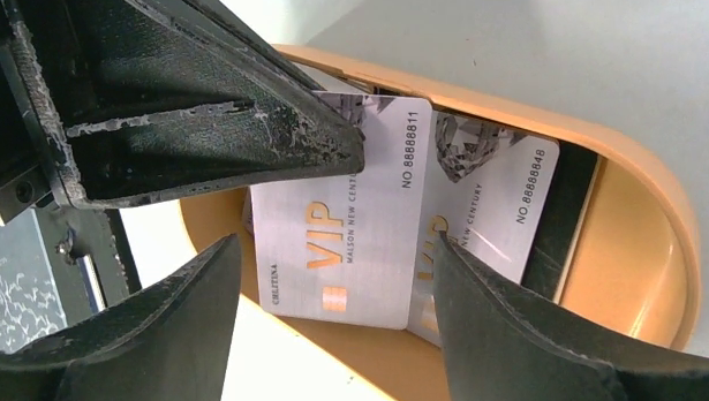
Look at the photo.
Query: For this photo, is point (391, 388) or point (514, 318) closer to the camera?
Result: Point (514, 318).
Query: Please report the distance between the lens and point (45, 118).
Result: 12.4 cm.
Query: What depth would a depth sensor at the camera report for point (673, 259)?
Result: 14.3 cm.
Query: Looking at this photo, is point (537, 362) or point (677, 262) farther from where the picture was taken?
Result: Point (677, 262).
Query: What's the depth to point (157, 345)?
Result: 8.0 cm.
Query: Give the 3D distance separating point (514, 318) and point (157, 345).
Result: 6.0 cm.
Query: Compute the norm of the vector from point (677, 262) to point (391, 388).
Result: 9.5 cm.
